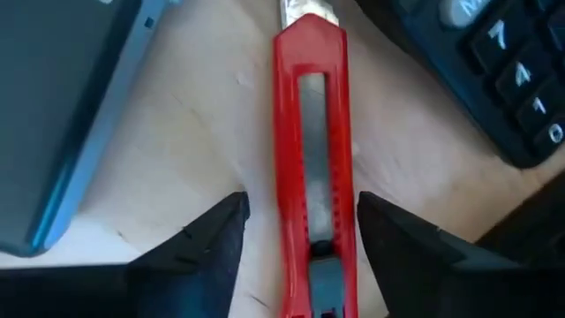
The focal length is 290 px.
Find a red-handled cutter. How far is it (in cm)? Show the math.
Pixel: (312, 131)
Endpoints: (275, 160), (350, 157)
Size in the image = sqrt((350 - 275)^2 + (160 - 157)^2) = 75 px
Physical size ≈ 2.7 cm
Depth = focal length * physical size / size in the image = 290 * 2.7 / 75 = 10.4 cm
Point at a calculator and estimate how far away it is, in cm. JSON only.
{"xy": [487, 43], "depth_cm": 8.7}
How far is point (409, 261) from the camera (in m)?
0.076
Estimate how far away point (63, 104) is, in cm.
7.7
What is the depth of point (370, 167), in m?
0.113
